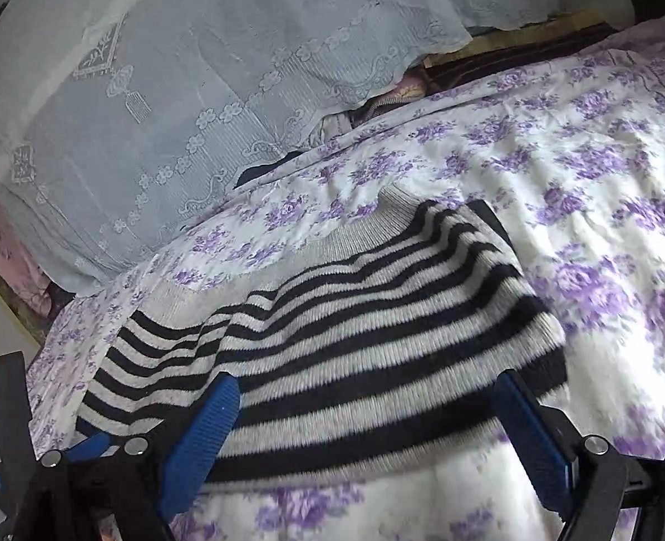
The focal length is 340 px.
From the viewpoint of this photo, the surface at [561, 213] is 198 mm away.
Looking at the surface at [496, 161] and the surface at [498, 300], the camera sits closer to the surface at [498, 300].
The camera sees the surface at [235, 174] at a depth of 742 mm.
